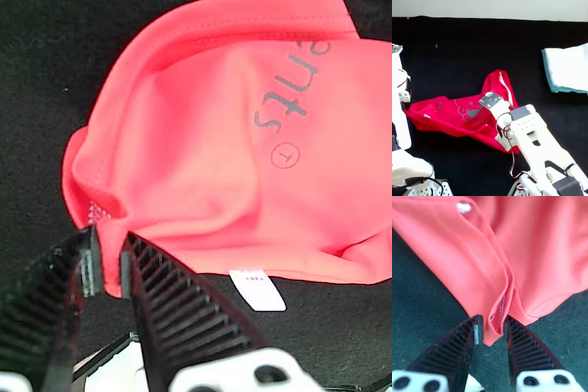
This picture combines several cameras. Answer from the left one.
distance from camera to point <239, 44>? [cm]
17.0 cm.

distance from camera to point <16, 78>? [cm]
18.0 cm.

distance from camera to point <72, 101>? [cm]
18.7 cm.

distance from camera to point <37, 97>? [cm]
18.5 cm.

distance from camera to point <278, 375>? [cm]
8.2 cm.

